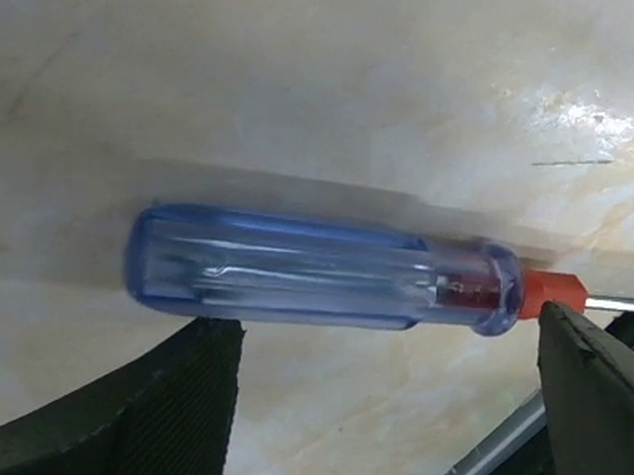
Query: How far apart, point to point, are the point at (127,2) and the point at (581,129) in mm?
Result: 90
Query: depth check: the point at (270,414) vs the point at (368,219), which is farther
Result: point at (270,414)
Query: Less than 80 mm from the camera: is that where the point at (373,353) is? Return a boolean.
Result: False
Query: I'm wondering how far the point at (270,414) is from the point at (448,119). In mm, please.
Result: 104
